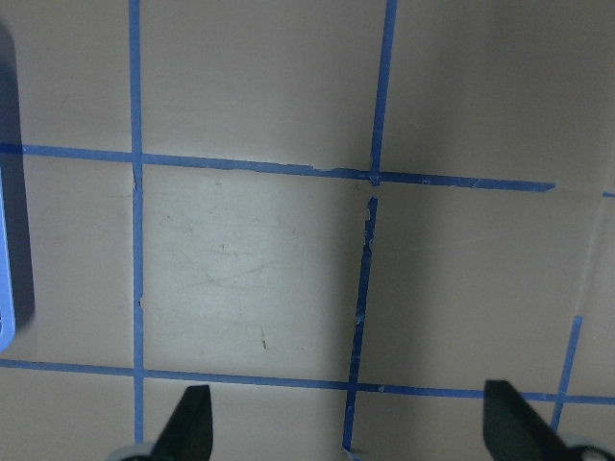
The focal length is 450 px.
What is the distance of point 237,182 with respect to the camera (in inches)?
17.86

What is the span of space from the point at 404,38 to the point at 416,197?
153 millimetres

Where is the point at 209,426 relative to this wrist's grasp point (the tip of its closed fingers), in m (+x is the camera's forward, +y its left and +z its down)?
(-0.016, 0.045, 0.005)

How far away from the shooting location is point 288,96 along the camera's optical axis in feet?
1.427

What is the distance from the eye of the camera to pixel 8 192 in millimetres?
454

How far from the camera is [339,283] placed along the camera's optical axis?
0.479 metres

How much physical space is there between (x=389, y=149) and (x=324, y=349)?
228mm

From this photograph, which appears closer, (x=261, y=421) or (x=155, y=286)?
(x=155, y=286)

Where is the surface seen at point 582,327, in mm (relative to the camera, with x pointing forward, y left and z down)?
(493, -302, 106)

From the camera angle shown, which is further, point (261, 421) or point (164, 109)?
point (261, 421)

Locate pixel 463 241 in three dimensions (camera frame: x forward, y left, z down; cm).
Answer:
(46.9, -16.1, 1.0)

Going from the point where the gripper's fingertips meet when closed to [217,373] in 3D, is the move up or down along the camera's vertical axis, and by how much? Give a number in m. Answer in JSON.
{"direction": "down", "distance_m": 0.101}

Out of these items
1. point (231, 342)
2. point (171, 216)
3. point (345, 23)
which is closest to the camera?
point (345, 23)

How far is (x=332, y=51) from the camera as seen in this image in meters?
0.426

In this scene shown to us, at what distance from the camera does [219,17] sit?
418mm

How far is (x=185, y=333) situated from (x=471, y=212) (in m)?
0.332

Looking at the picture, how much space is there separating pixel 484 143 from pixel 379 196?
117 mm

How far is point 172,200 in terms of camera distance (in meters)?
0.457

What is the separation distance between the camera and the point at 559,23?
42.1 cm

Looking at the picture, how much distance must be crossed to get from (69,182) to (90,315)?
0.145 meters

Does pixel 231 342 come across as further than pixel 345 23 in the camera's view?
Yes

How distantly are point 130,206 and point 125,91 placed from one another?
0.373 ft

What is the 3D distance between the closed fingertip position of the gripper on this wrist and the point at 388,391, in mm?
376

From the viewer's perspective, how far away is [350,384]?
506 mm

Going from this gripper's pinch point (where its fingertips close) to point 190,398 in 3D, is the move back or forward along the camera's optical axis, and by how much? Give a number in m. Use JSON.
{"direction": "back", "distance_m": 0.026}

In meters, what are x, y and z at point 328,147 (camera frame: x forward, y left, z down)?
(0.446, -0.018, -0.085)

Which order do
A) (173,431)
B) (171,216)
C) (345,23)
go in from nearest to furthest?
(173,431) → (345,23) → (171,216)
